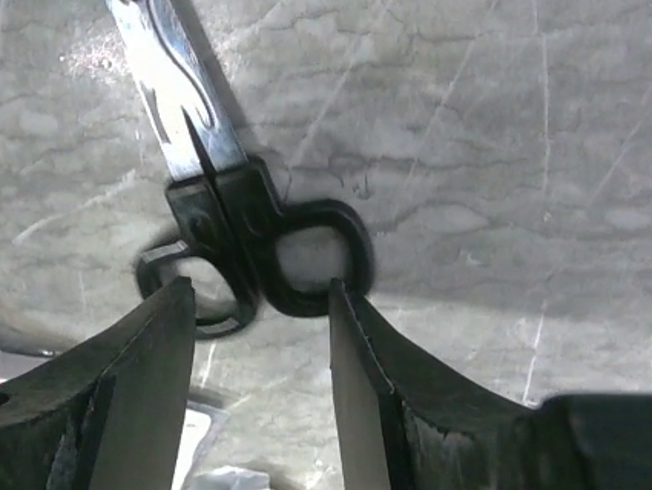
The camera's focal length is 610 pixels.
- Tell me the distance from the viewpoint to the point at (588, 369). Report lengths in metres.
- ~0.170 m
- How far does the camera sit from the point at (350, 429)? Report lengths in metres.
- ~0.107 m
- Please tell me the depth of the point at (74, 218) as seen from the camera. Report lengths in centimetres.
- ~15.8 cm
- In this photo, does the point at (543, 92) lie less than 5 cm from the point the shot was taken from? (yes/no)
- No
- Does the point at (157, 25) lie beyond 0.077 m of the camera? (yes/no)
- Yes
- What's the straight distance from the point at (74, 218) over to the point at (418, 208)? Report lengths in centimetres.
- ~9.1 cm
